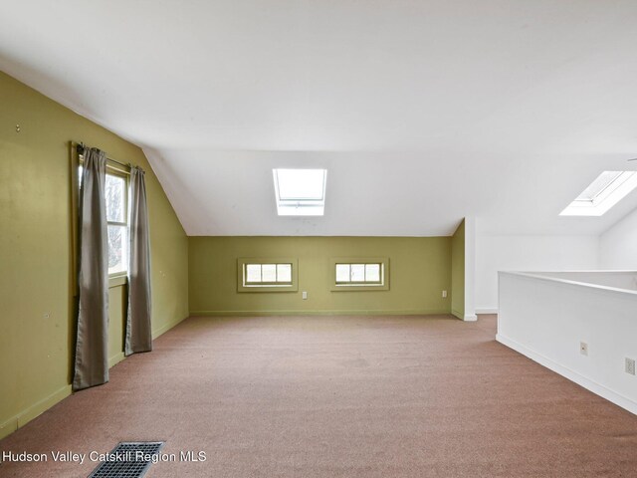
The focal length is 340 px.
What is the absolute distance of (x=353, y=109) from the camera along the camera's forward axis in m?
2.67

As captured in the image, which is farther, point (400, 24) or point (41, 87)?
point (41, 87)

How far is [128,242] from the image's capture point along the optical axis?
144 inches

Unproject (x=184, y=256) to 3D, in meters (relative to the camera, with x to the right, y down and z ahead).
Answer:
(-2.10, 0.27, 5.28)

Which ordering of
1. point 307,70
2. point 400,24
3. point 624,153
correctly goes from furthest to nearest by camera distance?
point 624,153
point 307,70
point 400,24

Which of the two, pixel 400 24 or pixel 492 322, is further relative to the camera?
pixel 492 322

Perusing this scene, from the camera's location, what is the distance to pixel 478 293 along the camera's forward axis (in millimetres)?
5516

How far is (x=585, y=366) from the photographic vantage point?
287cm

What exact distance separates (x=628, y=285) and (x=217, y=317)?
5511 millimetres

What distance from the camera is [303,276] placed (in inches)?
215

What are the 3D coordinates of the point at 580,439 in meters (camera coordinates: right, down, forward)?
(1.64, 1.26, 2.11)

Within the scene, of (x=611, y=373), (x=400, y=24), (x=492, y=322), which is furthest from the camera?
(x=492, y=322)

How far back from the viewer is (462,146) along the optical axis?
3674 mm

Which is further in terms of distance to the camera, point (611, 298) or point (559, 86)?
point (611, 298)

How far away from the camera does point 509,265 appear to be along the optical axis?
5566 millimetres

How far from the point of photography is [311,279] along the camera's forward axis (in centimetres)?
547

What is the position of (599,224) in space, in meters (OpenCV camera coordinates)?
(4.46, -0.23, 5.34)

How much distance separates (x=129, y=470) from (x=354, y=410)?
4.73 feet

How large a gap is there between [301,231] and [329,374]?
2.64m

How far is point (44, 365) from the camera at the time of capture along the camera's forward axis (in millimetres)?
2471

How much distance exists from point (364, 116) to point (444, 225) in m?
3.11

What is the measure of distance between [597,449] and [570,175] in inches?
141

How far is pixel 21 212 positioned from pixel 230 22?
76.3 inches
